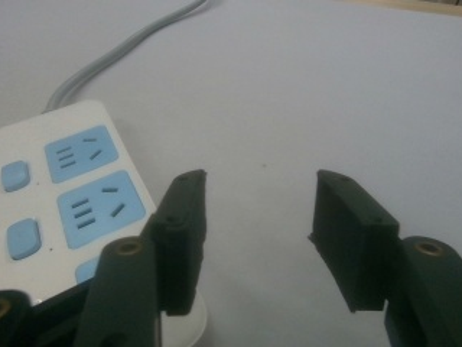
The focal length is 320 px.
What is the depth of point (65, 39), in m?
0.312
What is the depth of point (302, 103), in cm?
23.4
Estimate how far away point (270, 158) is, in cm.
19.8
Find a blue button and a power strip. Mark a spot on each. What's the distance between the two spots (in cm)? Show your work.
Blue button: pixel (23, 243), depth ~ 12.8 cm
Power strip: pixel (67, 198), depth ~ 14.5 cm
Gap in the image plane ~ 1.9 cm
Depth gap = 14.5 - 12.8 = 1.7 cm
Distance = sqrt(gap in the image plane**2 + depth gap**2) = sqrt(1.9**2 + 1.7**2) = 2.5 cm
